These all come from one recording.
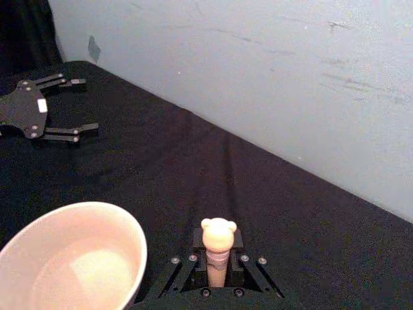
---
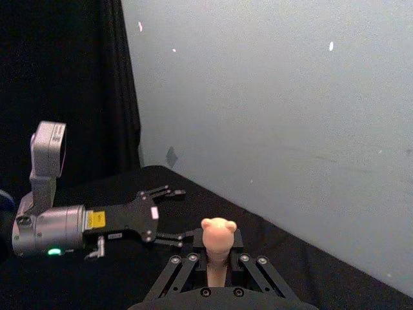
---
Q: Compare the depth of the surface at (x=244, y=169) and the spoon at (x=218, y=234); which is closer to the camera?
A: The spoon at (x=218, y=234).
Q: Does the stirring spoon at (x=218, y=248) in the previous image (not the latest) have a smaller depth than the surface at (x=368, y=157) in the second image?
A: Yes.
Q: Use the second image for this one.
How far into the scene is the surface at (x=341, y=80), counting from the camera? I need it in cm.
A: 39.1 cm.
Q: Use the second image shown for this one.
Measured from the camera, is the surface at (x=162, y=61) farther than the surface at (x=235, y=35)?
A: Yes.
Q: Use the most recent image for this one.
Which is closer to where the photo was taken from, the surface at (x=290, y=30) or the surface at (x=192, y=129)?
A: The surface at (x=290, y=30).
